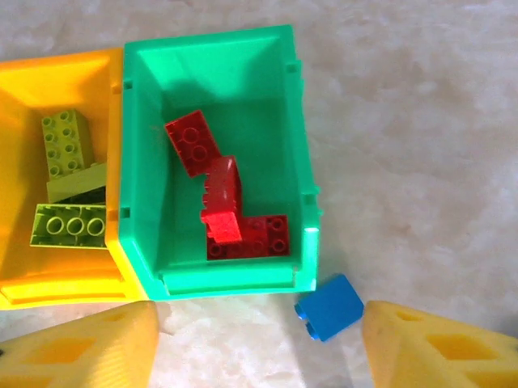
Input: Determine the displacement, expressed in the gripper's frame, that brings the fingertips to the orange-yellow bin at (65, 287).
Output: Left: 0.141 meters, then down: 0.087 meters, then forward: 0.110 meters
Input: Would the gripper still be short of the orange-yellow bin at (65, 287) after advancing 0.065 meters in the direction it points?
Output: Yes
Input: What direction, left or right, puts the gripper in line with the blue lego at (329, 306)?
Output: Right
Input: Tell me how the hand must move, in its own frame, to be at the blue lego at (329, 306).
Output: Right: 0.049 meters, then down: 0.092 meters, then forward: 0.097 meters
